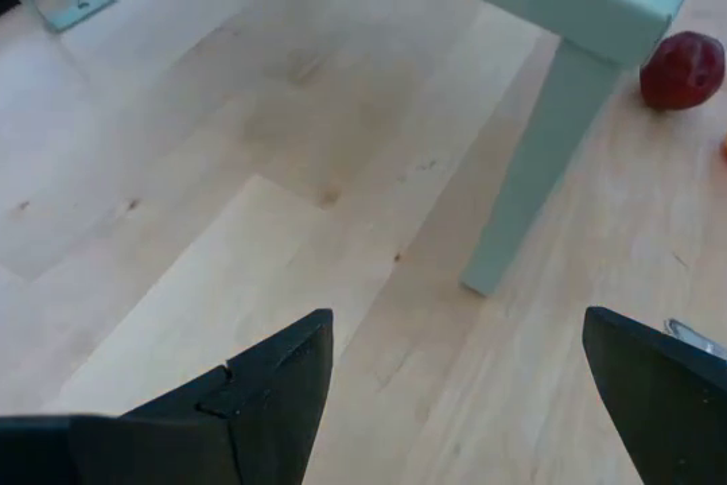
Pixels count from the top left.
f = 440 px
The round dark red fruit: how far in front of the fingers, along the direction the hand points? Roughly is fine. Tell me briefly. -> Roughly 18 cm ahead of the tips.
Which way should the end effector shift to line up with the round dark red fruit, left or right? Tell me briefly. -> The round dark red fruit? right.
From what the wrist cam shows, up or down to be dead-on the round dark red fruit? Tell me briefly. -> Up.
